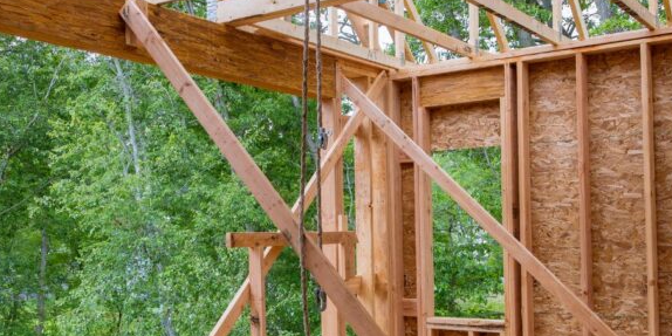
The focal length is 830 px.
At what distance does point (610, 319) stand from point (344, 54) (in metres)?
2.71

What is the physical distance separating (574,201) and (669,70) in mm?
1156

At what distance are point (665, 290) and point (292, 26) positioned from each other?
124 inches

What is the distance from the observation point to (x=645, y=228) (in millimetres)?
6014

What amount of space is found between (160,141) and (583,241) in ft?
22.0

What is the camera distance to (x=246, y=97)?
476 inches

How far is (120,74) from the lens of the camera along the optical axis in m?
11.4

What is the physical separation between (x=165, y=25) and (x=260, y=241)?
4.51ft

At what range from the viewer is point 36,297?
13279 millimetres

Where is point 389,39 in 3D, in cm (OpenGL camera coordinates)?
(91, 222, -1423)

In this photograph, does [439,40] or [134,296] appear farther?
[134,296]

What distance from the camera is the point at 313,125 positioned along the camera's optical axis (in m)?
9.92

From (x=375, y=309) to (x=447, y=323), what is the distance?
59cm

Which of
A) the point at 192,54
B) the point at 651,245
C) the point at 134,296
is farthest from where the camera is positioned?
the point at 134,296

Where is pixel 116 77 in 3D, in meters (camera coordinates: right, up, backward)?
(-3.11, 1.27, -11.50)

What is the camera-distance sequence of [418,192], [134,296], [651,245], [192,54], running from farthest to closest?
1. [134,296]
2. [418,192]
3. [651,245]
4. [192,54]

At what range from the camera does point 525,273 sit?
639 centimetres

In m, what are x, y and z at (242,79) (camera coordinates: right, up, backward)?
(-0.62, 0.60, -5.49)

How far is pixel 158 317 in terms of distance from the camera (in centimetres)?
1136

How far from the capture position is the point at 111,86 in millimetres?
11529

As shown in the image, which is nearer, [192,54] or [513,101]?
[192,54]

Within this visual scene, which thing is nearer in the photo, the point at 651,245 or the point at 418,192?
the point at 651,245

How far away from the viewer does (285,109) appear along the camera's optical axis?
11956 mm
